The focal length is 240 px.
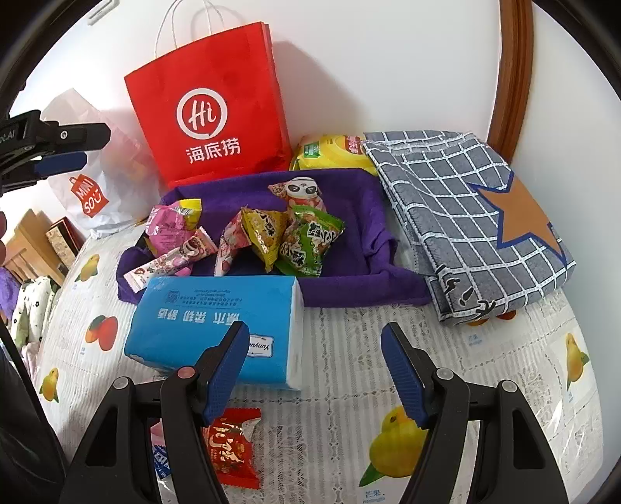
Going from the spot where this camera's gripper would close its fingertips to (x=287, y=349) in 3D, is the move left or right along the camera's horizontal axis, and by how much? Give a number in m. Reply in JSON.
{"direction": "left", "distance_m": 0.020}

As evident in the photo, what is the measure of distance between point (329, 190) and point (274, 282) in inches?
8.19

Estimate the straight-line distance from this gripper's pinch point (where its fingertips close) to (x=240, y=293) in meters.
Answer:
0.077

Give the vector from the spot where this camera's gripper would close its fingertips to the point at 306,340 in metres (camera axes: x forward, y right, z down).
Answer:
(0.082, -0.009, 0.034)

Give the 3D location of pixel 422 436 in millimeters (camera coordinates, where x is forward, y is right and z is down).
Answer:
(142, 86, 140)

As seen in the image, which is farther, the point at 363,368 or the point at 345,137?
the point at 345,137

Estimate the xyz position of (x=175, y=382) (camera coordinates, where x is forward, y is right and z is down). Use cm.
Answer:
(6.3, -4.7, 4.0)

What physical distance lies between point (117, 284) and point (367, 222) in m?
0.374

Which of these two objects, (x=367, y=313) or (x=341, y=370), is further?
(x=367, y=313)

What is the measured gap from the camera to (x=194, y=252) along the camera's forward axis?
256 millimetres

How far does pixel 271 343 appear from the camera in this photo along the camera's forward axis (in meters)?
0.153

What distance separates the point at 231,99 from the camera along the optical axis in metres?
0.255

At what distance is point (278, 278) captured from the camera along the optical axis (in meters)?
0.188

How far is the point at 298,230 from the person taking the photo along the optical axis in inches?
9.03

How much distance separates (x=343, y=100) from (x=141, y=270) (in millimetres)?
419

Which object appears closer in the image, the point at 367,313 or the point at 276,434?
the point at 276,434

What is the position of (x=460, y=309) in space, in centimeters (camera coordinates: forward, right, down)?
(17.5, 12.5, 4.0)

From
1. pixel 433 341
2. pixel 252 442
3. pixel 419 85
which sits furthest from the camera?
pixel 419 85

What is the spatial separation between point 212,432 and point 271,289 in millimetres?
128

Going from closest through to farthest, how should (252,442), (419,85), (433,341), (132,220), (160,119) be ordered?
1. (252,442)
2. (433,341)
3. (160,119)
4. (419,85)
5. (132,220)

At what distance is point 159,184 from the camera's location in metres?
0.369

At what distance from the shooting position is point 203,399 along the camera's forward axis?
61mm

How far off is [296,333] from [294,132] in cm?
38.3

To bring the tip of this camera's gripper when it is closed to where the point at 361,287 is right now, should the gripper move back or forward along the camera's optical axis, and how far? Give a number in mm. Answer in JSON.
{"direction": "forward", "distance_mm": 80}

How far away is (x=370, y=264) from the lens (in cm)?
23.3

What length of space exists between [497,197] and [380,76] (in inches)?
11.40

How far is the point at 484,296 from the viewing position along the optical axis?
0.182m
